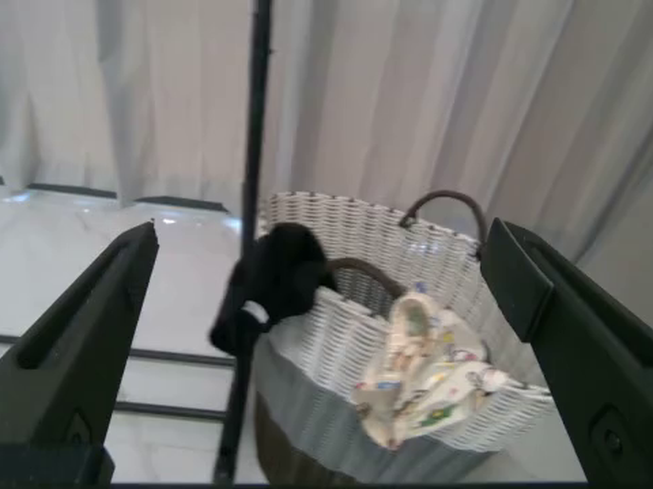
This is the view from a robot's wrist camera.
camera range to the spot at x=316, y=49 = 1244 millimeters.
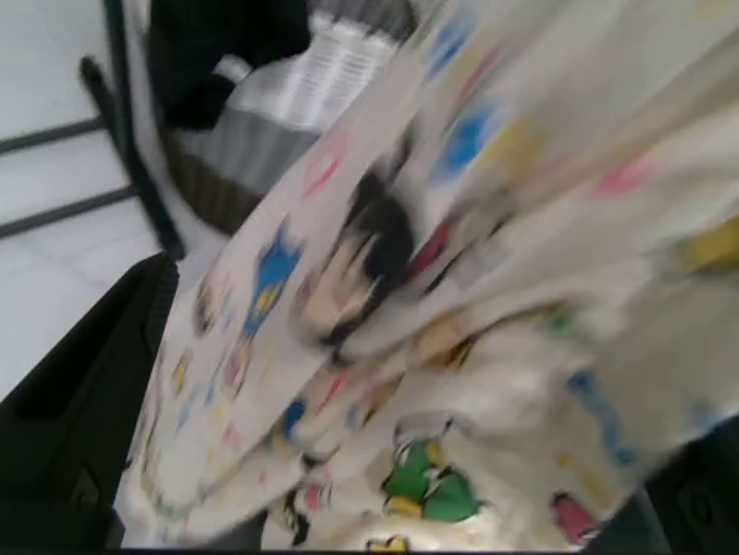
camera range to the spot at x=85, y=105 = 836 millimeters.
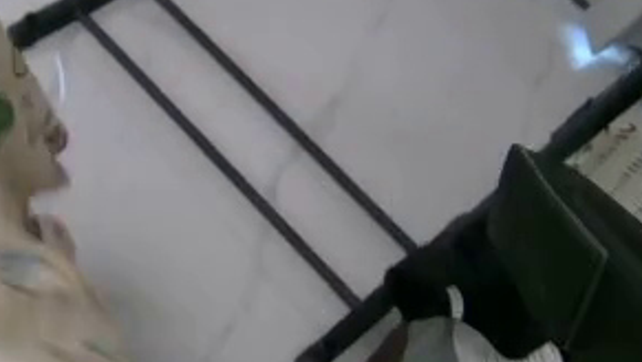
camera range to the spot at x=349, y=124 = 1286 millimeters.
